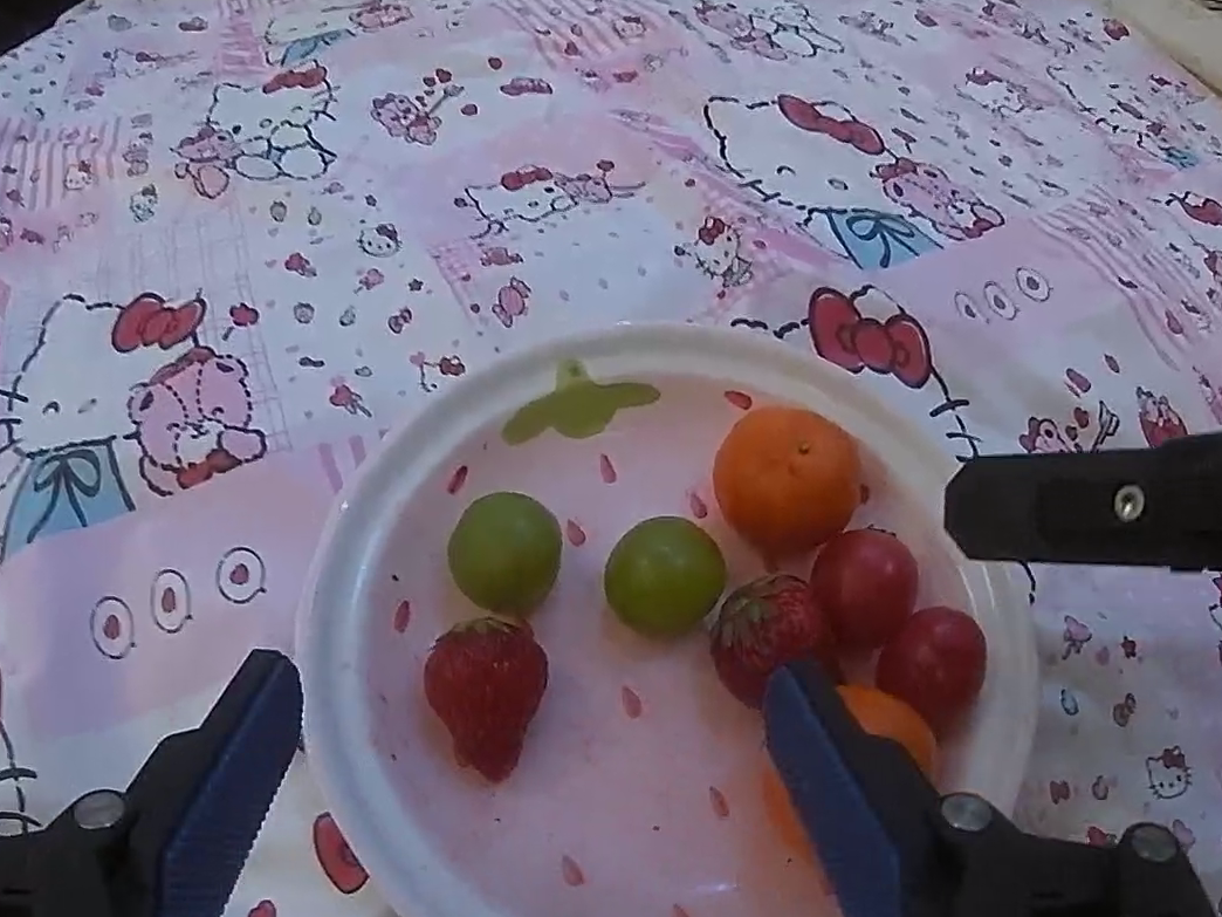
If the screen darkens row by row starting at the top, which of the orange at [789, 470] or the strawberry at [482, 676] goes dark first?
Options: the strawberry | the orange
the orange
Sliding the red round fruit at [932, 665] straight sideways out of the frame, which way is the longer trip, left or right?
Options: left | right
left
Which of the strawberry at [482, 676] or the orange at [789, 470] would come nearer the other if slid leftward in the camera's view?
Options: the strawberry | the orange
the orange
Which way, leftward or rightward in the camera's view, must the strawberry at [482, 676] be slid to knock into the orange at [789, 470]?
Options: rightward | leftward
rightward
